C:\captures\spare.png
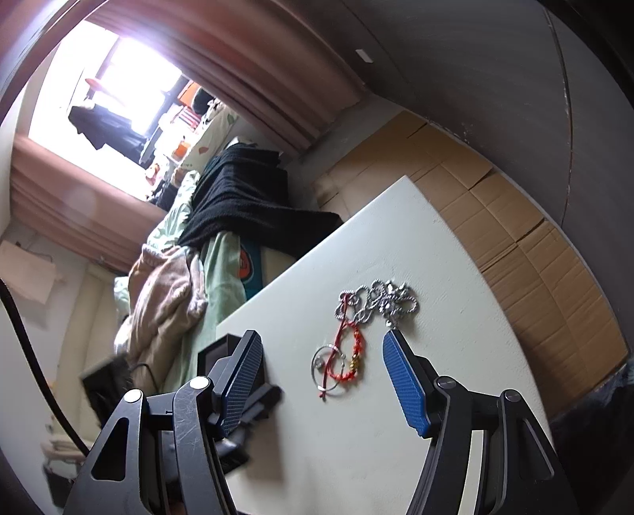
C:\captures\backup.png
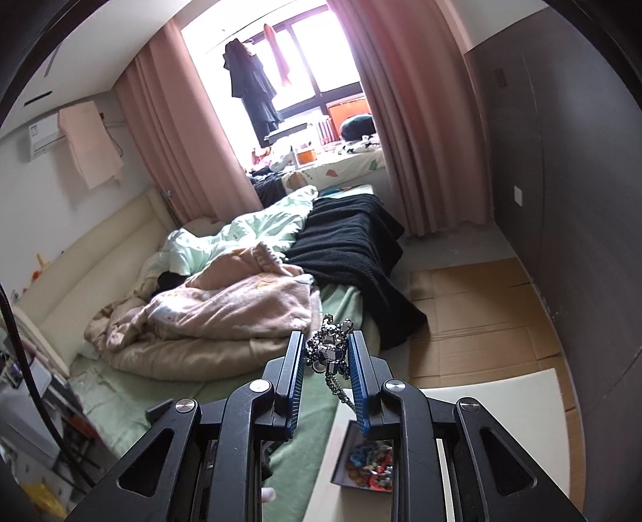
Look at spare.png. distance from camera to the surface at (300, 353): 279mm
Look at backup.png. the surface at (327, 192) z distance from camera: 1549mm
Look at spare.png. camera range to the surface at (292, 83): 1076mm
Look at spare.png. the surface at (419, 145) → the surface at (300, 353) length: 943mm
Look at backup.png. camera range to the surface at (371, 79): 1009mm
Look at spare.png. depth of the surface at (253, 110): 1146mm
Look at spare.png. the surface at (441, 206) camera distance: 693mm
